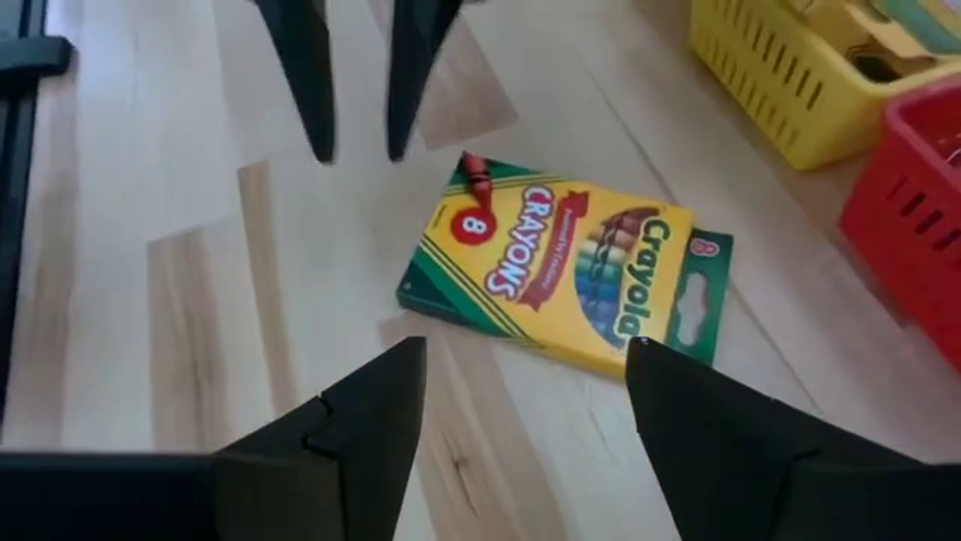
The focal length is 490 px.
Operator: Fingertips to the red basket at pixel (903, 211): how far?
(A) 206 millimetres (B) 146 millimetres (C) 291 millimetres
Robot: B
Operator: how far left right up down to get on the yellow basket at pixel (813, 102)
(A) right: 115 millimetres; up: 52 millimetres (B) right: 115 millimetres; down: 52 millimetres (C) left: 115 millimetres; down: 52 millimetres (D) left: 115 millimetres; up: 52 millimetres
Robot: A
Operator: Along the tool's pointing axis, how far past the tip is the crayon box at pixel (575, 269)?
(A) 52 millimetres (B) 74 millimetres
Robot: B
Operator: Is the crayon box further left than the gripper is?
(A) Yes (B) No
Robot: B
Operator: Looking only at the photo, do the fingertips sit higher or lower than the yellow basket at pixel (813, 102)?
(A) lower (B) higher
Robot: A
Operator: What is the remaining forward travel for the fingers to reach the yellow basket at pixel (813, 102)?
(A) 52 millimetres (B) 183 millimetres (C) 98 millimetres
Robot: C
